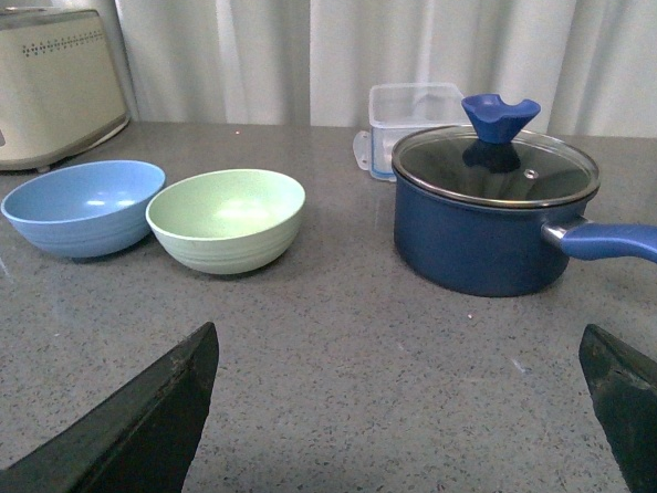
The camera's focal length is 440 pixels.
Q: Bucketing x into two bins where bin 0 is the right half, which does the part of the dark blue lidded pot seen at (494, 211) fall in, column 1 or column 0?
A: column 0
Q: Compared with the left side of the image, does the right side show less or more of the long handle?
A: more
